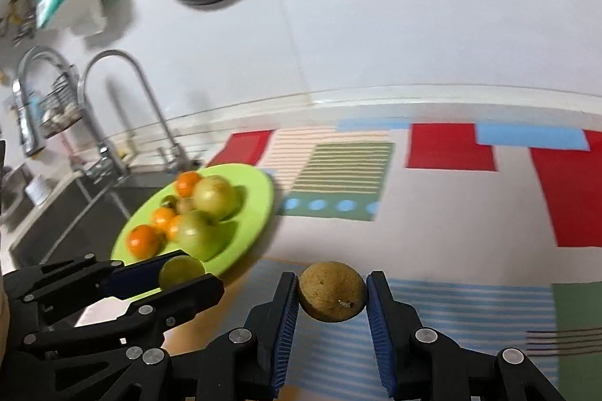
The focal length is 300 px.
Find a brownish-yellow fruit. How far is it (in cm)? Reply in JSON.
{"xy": [333, 293], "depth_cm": 10.2}
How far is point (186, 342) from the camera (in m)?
0.206
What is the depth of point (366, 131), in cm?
38.7
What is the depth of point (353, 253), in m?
0.249
